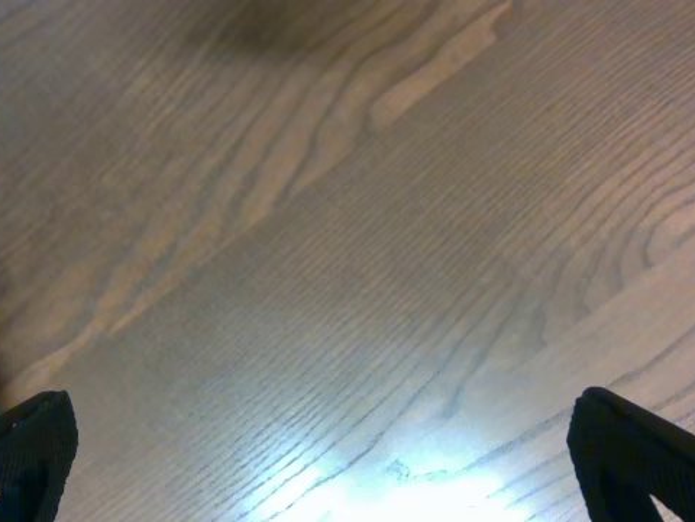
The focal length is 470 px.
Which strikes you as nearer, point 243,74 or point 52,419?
point 52,419

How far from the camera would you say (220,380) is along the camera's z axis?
1.017 feet

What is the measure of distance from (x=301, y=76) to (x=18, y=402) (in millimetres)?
292

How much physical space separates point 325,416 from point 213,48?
10.01 inches

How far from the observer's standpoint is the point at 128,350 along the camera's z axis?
308 mm

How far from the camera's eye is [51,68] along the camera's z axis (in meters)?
0.30

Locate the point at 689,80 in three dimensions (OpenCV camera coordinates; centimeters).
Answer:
(22.1, -11.7, 31.3)

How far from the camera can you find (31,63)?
0.30 m

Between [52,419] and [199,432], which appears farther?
[199,432]

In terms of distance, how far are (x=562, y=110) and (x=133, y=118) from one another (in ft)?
0.92

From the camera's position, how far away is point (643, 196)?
0.32 metres

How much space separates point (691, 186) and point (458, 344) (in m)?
0.18

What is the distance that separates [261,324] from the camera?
0.31m

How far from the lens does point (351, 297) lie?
12.24 inches

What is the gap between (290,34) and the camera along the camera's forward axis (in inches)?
11.98

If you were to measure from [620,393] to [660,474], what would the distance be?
0.29 meters

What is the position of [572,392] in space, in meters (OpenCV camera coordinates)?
(0.148, 0.087, 0.317)

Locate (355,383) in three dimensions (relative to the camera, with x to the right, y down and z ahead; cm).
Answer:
(0.5, 8.1, 31.3)

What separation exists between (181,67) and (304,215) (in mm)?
127

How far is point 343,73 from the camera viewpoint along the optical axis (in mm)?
306

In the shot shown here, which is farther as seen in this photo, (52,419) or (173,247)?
(173,247)
